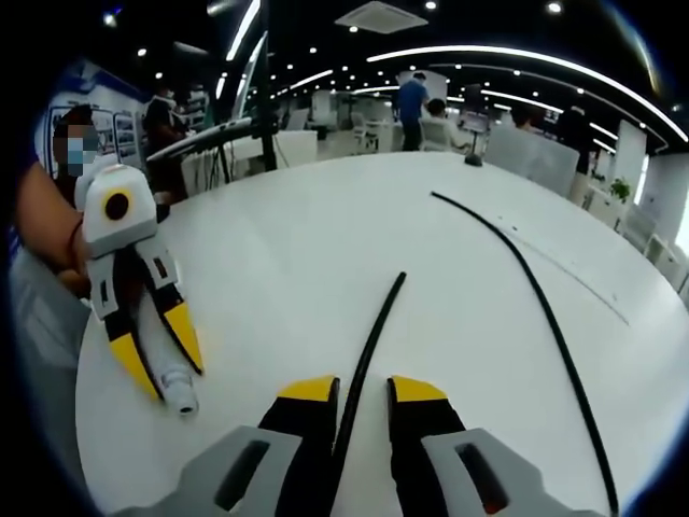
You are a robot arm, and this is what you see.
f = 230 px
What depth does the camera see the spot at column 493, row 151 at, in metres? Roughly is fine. about 0.83 m
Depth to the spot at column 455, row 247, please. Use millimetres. about 246 mm
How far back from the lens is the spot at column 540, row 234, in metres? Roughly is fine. about 0.29 m
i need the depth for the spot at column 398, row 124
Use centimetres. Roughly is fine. about 330 cm
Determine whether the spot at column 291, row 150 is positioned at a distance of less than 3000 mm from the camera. yes
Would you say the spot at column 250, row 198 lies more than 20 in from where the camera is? no
